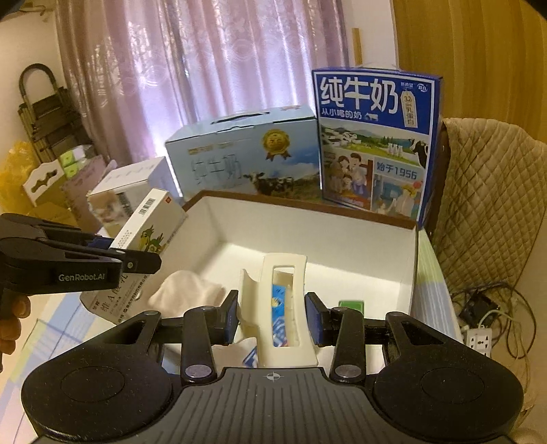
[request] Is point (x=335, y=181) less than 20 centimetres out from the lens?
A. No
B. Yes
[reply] A.
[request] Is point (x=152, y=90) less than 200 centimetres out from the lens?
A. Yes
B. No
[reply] A.
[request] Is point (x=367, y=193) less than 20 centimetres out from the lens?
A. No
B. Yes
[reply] A.
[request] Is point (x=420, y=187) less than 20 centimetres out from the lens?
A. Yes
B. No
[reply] B.
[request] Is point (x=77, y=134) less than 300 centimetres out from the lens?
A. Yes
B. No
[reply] A.
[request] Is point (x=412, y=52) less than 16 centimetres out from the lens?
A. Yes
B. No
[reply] B.
